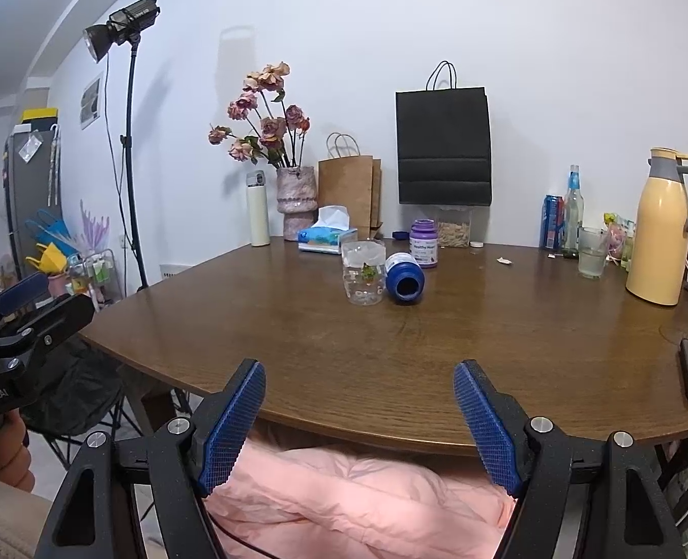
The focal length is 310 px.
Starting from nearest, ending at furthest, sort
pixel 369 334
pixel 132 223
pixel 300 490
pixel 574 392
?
pixel 300 490
pixel 574 392
pixel 369 334
pixel 132 223

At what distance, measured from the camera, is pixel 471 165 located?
0.701 m

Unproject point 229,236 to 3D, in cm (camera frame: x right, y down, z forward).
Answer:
(-46.4, -17.1, 119.5)

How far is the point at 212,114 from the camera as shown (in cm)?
104.7

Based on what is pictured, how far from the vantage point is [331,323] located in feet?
1.417

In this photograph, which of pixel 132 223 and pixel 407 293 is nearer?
pixel 407 293

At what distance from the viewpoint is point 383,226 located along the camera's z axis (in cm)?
97.0

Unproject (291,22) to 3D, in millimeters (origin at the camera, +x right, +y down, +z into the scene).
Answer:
(-203, -916, 828)

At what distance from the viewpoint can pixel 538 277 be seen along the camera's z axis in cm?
55.8

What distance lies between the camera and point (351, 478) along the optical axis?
240 millimetres

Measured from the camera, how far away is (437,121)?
0.706 m

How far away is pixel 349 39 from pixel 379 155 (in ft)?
1.387

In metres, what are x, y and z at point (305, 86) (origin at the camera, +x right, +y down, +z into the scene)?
(-0.135, -0.642, 0.898)

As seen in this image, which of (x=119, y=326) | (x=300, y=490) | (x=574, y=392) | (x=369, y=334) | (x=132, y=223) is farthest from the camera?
(x=132, y=223)

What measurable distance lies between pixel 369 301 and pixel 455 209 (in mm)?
544

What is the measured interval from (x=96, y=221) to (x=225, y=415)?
2193mm

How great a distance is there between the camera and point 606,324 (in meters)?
0.347

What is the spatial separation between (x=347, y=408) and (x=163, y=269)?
1.482 m

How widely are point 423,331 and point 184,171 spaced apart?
124.3cm

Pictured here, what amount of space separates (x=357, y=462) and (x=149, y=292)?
551 millimetres

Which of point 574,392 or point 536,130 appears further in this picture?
point 536,130

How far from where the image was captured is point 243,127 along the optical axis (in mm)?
1027

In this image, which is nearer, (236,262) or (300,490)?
(300,490)
